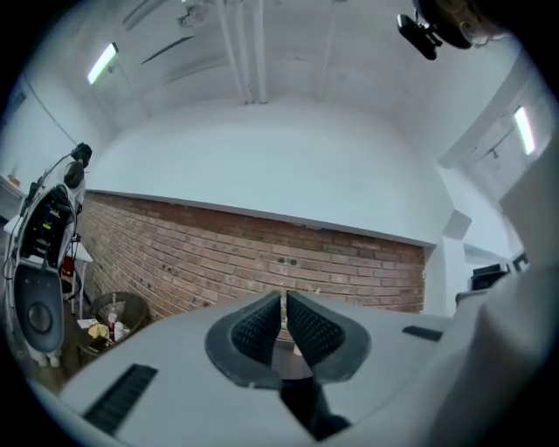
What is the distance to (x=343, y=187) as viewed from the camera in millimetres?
782

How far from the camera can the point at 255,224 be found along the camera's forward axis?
837 millimetres

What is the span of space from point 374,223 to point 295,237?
0.491 meters

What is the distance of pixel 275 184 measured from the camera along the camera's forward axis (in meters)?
0.784

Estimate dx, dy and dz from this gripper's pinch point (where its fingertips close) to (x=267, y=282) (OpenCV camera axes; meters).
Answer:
(-0.086, 0.282, 0.603)

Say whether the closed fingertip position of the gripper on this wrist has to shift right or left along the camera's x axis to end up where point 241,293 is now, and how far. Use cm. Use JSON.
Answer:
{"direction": "left", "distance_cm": 23.6}

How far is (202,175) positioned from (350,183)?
1026 mm

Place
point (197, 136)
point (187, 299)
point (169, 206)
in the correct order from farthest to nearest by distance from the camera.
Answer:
1. point (197, 136)
2. point (169, 206)
3. point (187, 299)

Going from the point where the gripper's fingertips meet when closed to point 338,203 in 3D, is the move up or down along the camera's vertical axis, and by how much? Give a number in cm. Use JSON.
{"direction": "up", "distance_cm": 17.2}

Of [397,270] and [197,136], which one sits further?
[197,136]

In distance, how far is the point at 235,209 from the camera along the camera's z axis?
0.763 metres

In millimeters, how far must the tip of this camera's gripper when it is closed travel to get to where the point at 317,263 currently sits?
699

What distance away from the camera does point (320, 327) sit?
6.4 centimetres

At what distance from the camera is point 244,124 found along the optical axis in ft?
3.423

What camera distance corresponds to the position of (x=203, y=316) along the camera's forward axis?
5.9 cm

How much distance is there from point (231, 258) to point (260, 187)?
0.473 m

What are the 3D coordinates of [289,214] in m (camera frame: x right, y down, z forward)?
(0.045, -0.052, 0.714)

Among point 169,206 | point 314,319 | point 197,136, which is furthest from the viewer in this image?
point 197,136

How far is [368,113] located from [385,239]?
167.0 cm

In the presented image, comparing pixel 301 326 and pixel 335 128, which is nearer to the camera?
pixel 301 326

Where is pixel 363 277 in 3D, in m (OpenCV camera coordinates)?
(0.517, 0.335, 0.714)

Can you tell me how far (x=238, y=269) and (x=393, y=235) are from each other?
976 mm

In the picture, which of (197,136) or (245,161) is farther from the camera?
(197,136)

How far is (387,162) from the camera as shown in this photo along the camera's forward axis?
2.922 feet

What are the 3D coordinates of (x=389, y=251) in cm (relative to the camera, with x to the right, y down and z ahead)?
(76.9, 19.3, 76.8)

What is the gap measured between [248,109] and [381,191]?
1537 millimetres

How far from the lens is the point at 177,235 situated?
0.804m
